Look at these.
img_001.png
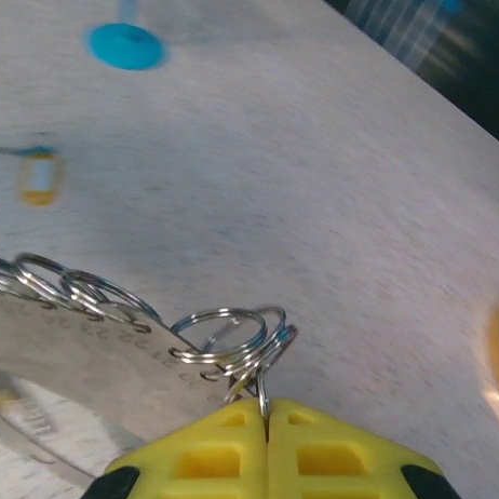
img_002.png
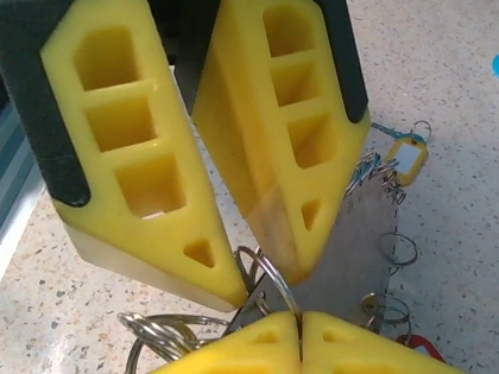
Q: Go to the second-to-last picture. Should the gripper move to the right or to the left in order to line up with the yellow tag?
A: Left.
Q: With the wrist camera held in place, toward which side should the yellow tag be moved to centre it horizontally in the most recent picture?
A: Left.
